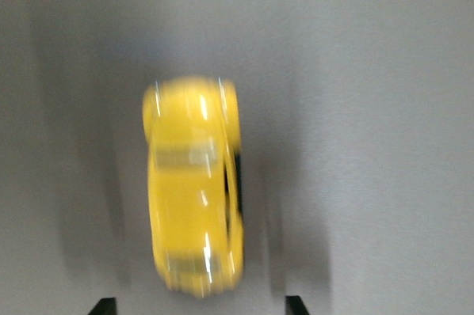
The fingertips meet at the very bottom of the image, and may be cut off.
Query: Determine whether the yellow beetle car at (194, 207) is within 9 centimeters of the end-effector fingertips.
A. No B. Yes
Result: B.
